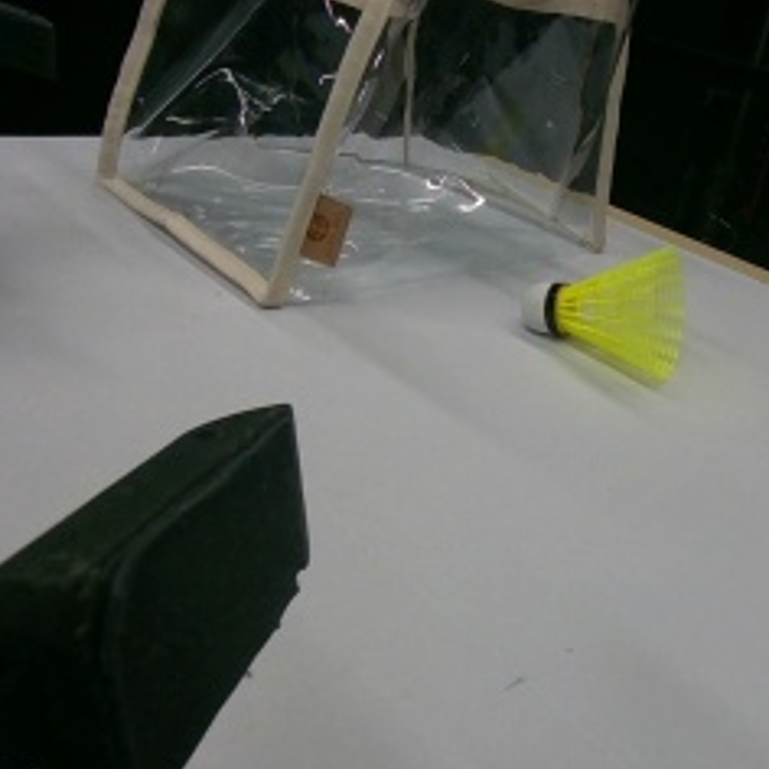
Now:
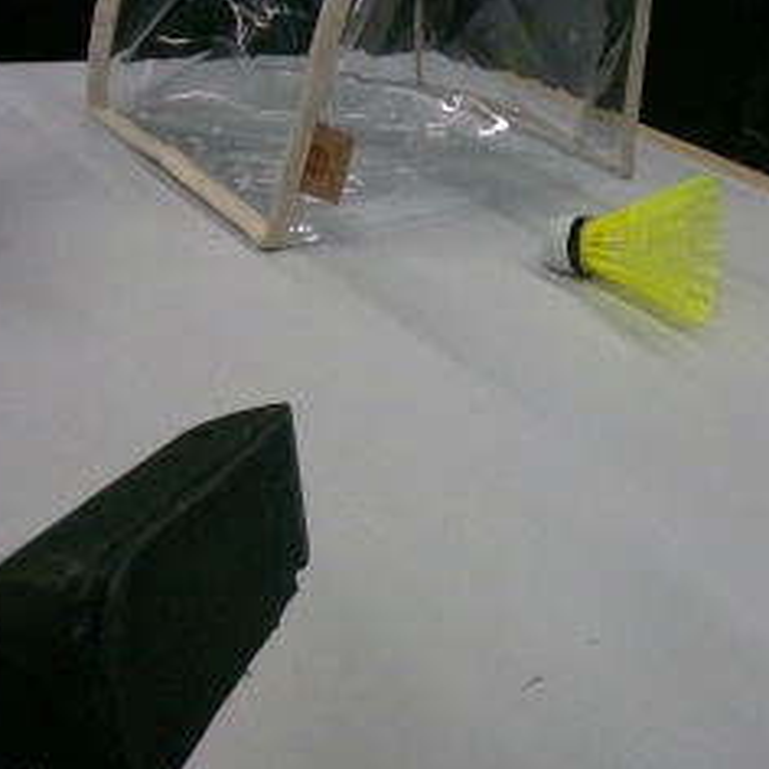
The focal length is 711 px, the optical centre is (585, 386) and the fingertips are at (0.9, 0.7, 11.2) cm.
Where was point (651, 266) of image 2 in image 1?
[621, 328]
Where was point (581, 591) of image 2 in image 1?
[558, 607]
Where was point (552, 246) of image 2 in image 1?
[529, 309]
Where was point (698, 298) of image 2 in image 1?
[663, 357]
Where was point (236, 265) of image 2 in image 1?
[237, 320]
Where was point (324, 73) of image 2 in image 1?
[328, 150]
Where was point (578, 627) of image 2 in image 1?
[556, 637]
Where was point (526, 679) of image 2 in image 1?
[509, 680]
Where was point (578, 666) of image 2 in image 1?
[556, 670]
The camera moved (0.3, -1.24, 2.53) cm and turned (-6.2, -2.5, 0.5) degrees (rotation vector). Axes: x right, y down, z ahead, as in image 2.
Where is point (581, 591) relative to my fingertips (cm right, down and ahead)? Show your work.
Same point in image 1: (558, 607)
Lens distortion: small
Without the rotation = (558, 607) rotated by (6.2, 2.5, -0.5) degrees = (591, 525)
Parallax in y = 525 − 591 = -66 px
Pixels from centre = 525 − 386 = 139 px
Depth = (focal length × move down − pixels from centre × move ahead) / parallax = (711 × (-1.24) − 139 × 2.53) / (-66) = (-881.64 − 351.67) / (-66) = -1233.31 / (-66) = 18.7 cm
Right of the camera = (x − centre x) × depth / focal length = (581 − 585) × 18.7 / 711 = -0.1 cm
Down from the camera = (y − centre y) × depth / focal length = (591 − 386) × 18.7 / 711 = 5.4 cm
Offset = (right, down, depth) − fingertips = (-0.1, 5.4, 18.7) − (0.9, 0.7, 11.2) = (-1.0, 4.7, 7.5) cm
Between the fingers? no
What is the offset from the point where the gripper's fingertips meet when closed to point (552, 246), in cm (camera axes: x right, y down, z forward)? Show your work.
Same point in image 1: (529, 309)
Lens distortion: small
Without the rotation = (529, 309) rotated by (6.2, 2.5, -0.5) degrees = (558, 231)
Parallax in y = 231 − 246 = -15 px
Pixels from centre = 231 − 386 = -155 px
Depth = (focal length × move down − pixels from centre × move ahead) / parallax = (711 × (-1.24) − (-155) × 2.53) / (-15) = (-881.64 − (-392.15)) / (-15) = -489.49 / (-15) = 32.6 cm
Right of the camera = (x − centre x) × depth / focal length = (552 − 585) × 32.6 / 711 = -1.5 cm
Down from the camera = (y − centre y) × depth / focal length = (246 − 386) × 32.6 / 711 = -6.4 cm
Offset = (right, down, depth) − fingertips = (-1.5, -6.4, 32.6) − (0.9, 0.7, 11.2) = (-2.4, -7.1, 21.4) cm
Between the fingers? no
